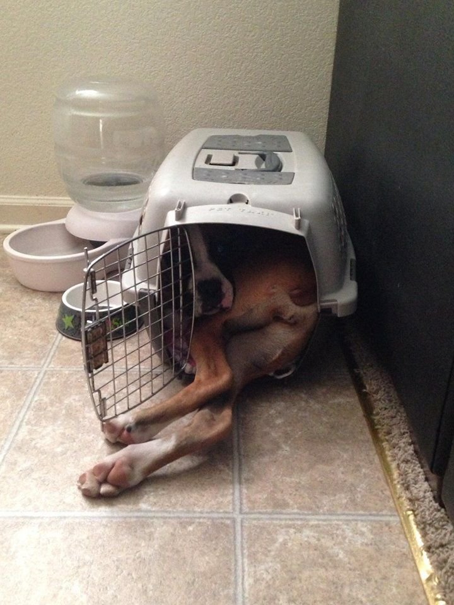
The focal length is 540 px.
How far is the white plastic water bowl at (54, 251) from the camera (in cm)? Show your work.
Opposite edges: (9, 263), (121, 241)
Actual span ≈ 31.0 cm
Span in the image = sqrt((121 - 9)^2 + (263 - 241)^2) = 114 px
Distance = focal length * actual span / span in the image = 540 * 31.0 / 114 = 146.8 cm
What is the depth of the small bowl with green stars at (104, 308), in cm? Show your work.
Opposite edges: (55, 320), (142, 320)
Actual span ≈ 20.2 cm
Span in the image = 142 - 55 = 87 px
Distance = focal length * actual span / span in the image = 540 * 20.2 / 87 = 125.4 cm
